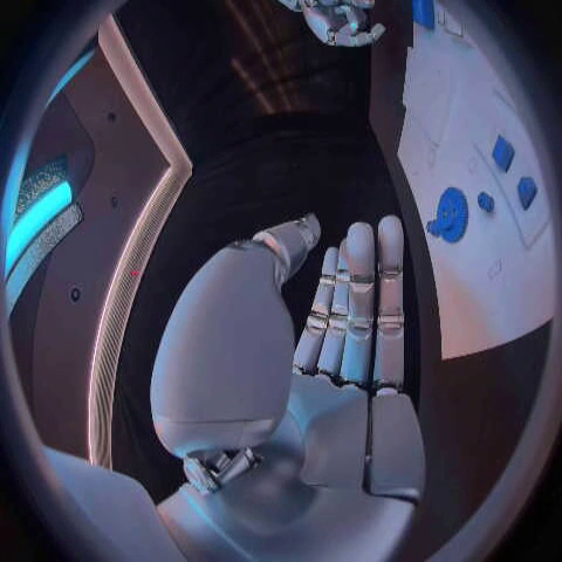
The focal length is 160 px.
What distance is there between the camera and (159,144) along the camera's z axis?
1180mm

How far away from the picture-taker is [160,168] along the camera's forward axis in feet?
3.971

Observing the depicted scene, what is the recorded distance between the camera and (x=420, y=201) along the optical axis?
8.93 inches

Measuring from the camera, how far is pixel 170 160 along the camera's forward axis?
1.289 meters

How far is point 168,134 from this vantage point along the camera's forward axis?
1.253 meters

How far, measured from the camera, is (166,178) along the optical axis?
1.244m
